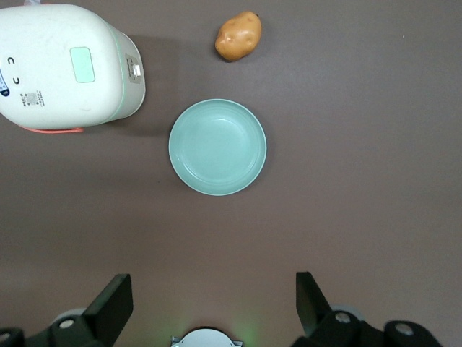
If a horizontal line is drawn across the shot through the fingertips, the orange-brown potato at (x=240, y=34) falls above it.
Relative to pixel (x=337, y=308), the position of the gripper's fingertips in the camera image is higher.
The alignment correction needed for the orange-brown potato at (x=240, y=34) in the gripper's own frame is 1.8 cm to the right and 25.1 cm up.
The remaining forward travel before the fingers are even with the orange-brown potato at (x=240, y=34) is 35.9 cm.
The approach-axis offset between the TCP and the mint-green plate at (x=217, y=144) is 43.3 cm.
